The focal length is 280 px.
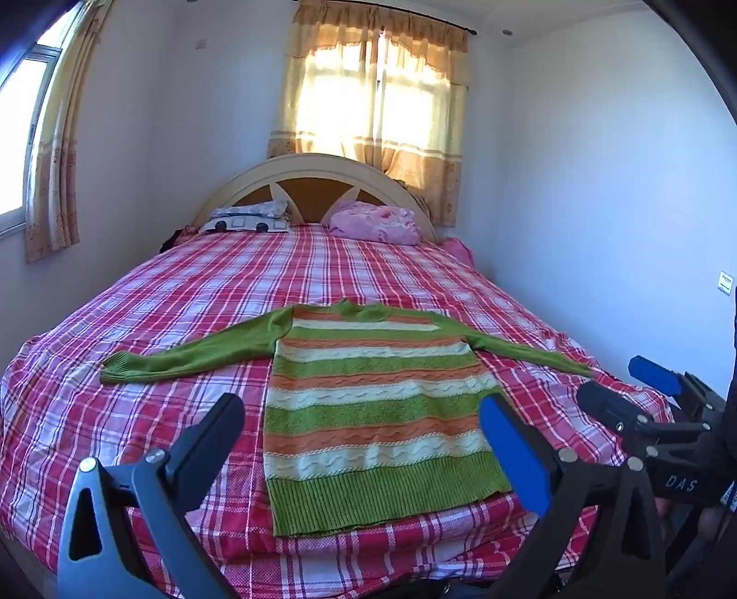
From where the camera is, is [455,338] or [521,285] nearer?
[455,338]

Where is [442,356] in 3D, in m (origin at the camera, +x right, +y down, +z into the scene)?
(0.169, 0.086, 0.553)

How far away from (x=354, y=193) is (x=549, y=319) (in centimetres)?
171.1

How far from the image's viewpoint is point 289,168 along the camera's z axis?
180.7 cm

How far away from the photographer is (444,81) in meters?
1.61

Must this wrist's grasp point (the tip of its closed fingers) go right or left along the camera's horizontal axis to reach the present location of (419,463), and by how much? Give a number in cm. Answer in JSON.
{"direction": "right", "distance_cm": 8.0}

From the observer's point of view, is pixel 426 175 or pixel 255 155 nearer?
pixel 255 155

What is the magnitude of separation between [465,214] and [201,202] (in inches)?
85.44

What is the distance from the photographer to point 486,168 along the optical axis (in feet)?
6.62

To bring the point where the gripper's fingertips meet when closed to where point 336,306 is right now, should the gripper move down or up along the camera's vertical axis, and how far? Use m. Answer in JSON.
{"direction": "up", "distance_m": 0.054}

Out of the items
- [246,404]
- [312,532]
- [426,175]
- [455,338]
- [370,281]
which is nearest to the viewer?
[312,532]

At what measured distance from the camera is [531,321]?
85.3 cm

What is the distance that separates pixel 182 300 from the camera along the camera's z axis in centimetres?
68.4

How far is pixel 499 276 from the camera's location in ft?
7.63

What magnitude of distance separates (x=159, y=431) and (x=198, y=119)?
7.606 ft

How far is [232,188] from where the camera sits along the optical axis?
180.0cm

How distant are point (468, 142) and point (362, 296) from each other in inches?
77.88

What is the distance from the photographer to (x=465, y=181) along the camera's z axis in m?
2.05

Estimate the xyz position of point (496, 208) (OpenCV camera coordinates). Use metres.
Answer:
(1.229, -0.956, 2.185)

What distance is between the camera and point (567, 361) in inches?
22.35

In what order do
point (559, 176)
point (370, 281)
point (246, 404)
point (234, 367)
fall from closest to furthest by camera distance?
point (246, 404) → point (234, 367) → point (370, 281) → point (559, 176)

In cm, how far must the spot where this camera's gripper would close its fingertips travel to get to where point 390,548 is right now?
25.1

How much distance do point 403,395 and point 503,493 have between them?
222 millimetres

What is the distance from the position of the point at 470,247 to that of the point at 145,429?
98.55 inches

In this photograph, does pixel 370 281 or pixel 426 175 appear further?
pixel 426 175

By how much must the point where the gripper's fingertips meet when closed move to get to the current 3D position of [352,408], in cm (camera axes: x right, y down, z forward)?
(-1.0, 10.6, 27.6)

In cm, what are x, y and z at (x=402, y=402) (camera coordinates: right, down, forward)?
(6.6, 13.8, 42.0)
